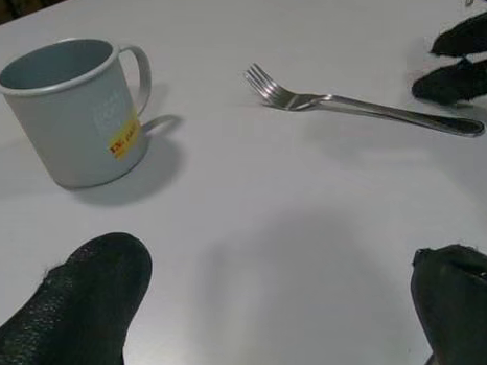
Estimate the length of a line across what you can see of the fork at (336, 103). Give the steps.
Real span ≈ 17.2 cm
Edges: (248, 81), (458, 135)
Apparent span = √((458 - 248)² + (135 - 81)²) = 217 px
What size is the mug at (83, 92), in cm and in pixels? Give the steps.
Real span ≈ 10.2 cm
Edges: (54, 43), (130, 169)
Apparent span = √((130 - 54)² + (169 - 43)²) = 147 px
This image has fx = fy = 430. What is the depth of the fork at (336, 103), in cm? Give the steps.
Distance = focal length · real span / apparent span = 430 · 17.2 / 217 = 34.1 cm
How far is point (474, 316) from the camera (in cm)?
7.6
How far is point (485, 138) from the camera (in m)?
0.29
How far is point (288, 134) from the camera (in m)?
0.32
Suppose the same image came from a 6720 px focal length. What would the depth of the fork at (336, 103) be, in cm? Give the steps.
Distance = focal length · real span / apparent span = 6720 · 17.2 / 217 = 532.6 cm
